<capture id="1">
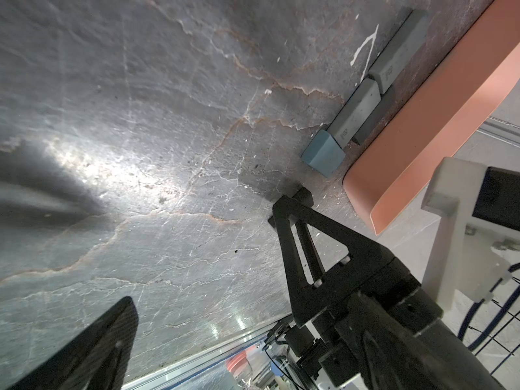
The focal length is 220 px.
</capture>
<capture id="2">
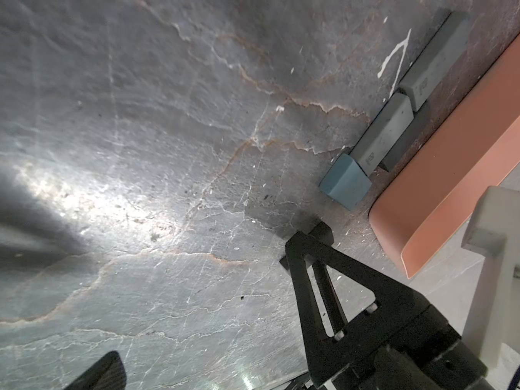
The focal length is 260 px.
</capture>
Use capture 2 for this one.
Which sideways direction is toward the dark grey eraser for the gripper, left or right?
right
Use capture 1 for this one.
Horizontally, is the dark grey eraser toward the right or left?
right
